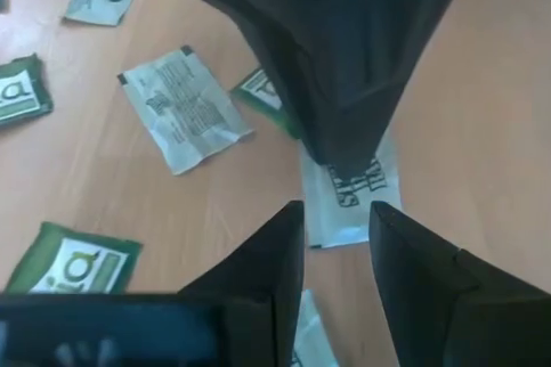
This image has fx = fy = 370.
Need to move the gripper away from the green packet seen at (75, 262) — which way sideways should it go?
a: left
b: right
Answer: b
the move from the green packet seen at (75, 262) to the white packet seen at (187, 112) in camera left/right, up/down, forward/back?
a: right by 3 cm, then up by 5 cm, then forward by 3 cm
b: right by 3 cm, then down by 5 cm, then forward by 3 cm
c: left by 3 cm, then up by 5 cm, then forward by 3 cm
d: left by 3 cm, then down by 5 cm, then forward by 3 cm
Answer: a
